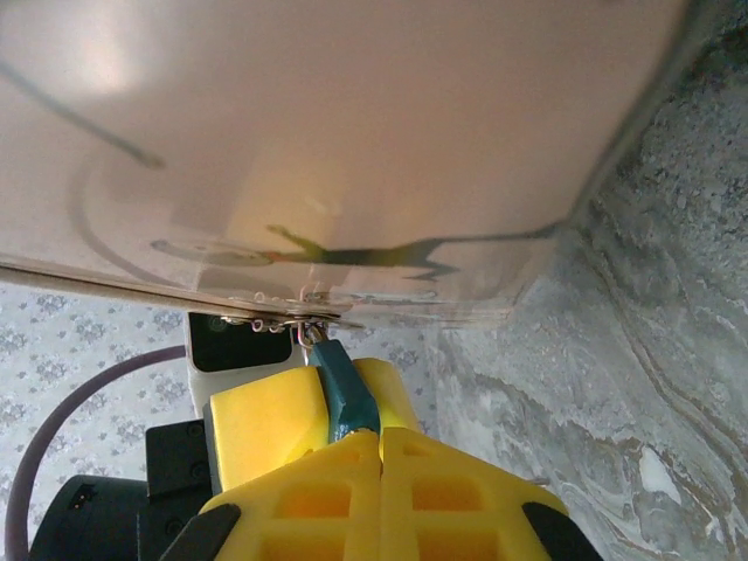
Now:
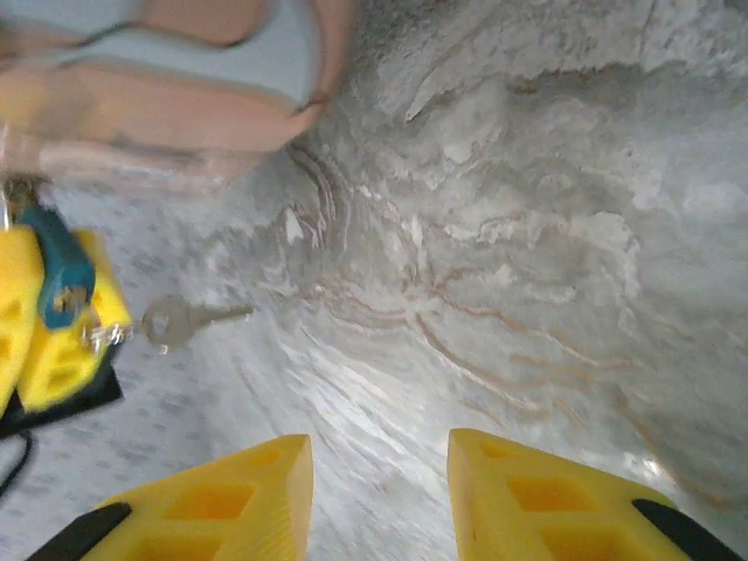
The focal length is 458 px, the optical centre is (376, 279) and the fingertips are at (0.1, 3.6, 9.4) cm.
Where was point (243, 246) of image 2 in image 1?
[544, 423]
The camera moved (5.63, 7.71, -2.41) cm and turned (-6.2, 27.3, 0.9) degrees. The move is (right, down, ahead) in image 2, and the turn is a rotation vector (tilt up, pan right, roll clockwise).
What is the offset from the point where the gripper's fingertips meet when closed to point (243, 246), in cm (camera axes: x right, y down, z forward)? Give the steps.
Match in image 1: (544, 423)
Lens distortion: small
Corrected for the turn = (544, 423) rotated by (6.2, -27.3, -0.9) degrees = (319, 362)
Disparity in y = 362 - 246 = 116 px
Pixels from centre = 362 - 279 = 83 px
Depth = (focal length × move down - pixels from centre × move ahead) / disparity = (458 × 7.71 - 83 × (-2.41)) / 116 = (3531.18 - (-200.03)) / 116 = 3731.21 / 116 = 32.2 cm
Right of the camera = (x - centre x) × depth / focal length = (243 - 376) × 32.2 / 458 = -9.4 cm
Down from the camera = (y - centre y) × depth / focal length = (246 - 279) × 32.2 / 458 = -2.3 cm
Offset = (right, down, depth) - fingertips = (-9.4, -2.3, 32.2) - (0.1, 3.6, 9.4) = (-9.5, -5.9, 22.8) cm
Is that point where the fingertips would close? no
